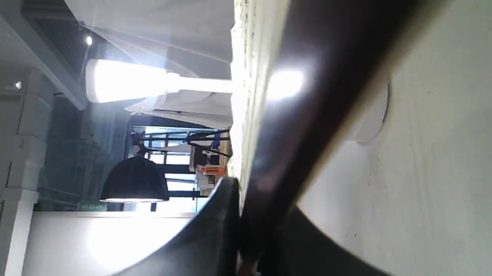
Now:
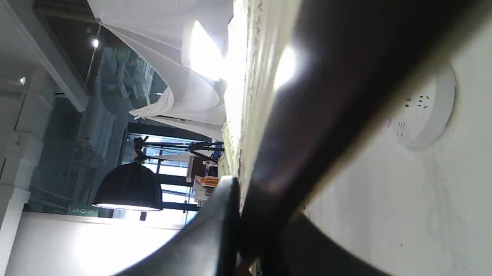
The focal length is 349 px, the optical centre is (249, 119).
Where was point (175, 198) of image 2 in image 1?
[185, 186]
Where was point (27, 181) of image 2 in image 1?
[34, 182]
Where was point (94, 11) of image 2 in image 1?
[75, 14]
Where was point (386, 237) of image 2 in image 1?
[344, 226]
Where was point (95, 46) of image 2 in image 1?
[89, 44]
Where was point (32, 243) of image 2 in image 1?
[45, 242]
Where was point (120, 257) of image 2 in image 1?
[132, 248]
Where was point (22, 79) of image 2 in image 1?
[18, 84]
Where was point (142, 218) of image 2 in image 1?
[152, 209]
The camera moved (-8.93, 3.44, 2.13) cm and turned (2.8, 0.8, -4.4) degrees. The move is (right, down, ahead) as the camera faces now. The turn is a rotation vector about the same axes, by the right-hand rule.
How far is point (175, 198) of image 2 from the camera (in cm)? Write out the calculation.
Match in image 1: (185, 186)
Lens distortion: small
Without the rotation = (185, 186) rotated by (-2.8, -0.8, 4.4) degrees = (174, 199)
Shift in x = 174 - 175 = -1 px, too small to triangulate
Depth by eye ≈ 478.2 cm
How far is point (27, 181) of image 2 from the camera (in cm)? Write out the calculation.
Match in image 1: (34, 182)
Lens distortion: small
Without the rotation = (34, 182) rotated by (-2.8, -0.8, 4.4) degrees = (20, 183)
Shift in x = 20 - 27 = -7 px, too small to triangulate
Depth by eye ≈ 428.1 cm
